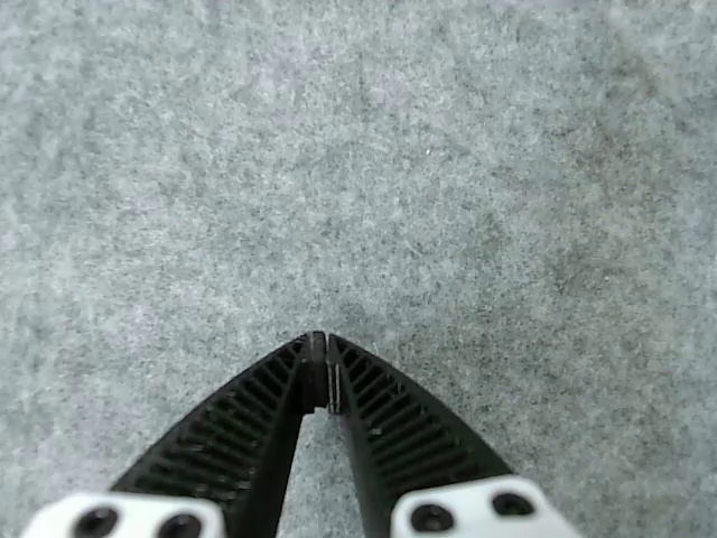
Relative to the camera, the point at (573, 192) sits at a depth of 6.5 inches.
The picture puts the point at (131, 164) at a depth of 7.0 inches.
The z-distance from the camera to the point at (641, 312) is 6.3 inches.
Looking through the camera, the point at (230, 145) is about 6.9 inches away.
Taking depth into account, the point at (131, 164) and the point at (641, 312) are 6.9 inches apart.
